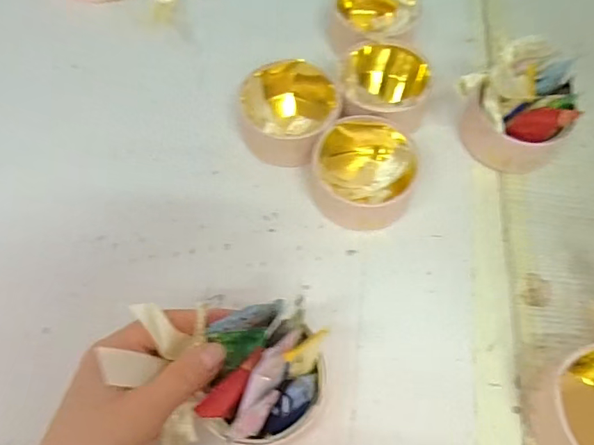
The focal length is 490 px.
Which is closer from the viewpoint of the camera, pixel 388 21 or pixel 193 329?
pixel 193 329

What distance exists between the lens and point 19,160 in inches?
16.35

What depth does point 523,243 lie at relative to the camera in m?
0.398

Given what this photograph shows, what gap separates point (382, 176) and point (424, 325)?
0.123 metres

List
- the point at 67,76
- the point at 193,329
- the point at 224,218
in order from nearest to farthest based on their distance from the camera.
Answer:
the point at 193,329 < the point at 224,218 < the point at 67,76

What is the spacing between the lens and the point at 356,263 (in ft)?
1.257

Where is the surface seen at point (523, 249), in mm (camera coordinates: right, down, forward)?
(181, 21, 395)

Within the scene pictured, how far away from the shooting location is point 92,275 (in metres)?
0.368

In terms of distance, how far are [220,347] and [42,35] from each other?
37.3cm

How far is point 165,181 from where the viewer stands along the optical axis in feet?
1.352

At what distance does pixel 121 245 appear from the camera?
1.253ft

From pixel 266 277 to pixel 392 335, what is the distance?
0.337 feet

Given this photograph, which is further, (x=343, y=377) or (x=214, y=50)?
(x=214, y=50)

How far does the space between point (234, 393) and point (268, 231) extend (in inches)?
5.94

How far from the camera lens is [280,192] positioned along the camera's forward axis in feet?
1.344

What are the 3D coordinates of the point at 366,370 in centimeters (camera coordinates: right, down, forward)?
(4.9, 10.4, 34.7)

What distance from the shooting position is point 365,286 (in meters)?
0.375

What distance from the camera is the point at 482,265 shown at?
38.7 cm

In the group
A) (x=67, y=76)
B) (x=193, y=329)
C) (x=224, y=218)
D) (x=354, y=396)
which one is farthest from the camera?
(x=67, y=76)

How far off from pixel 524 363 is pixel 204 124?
32.2cm

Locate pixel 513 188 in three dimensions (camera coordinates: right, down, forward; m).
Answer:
(0.184, -0.029, 0.419)

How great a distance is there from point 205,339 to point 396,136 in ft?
0.721

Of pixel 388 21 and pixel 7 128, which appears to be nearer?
pixel 7 128
